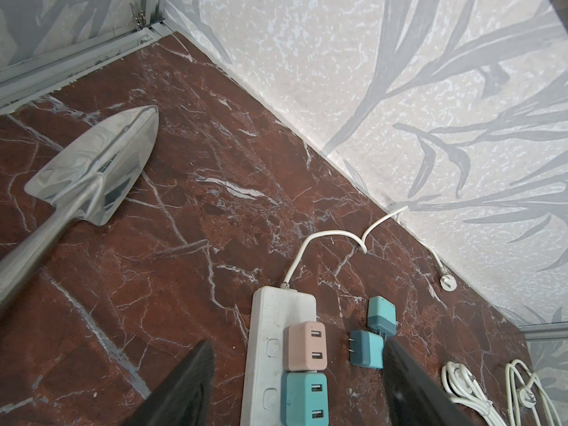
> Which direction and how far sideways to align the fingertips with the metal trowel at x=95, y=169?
207 mm left
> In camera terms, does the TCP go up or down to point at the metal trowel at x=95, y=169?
Up
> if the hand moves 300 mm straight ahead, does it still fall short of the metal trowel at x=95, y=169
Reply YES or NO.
NO
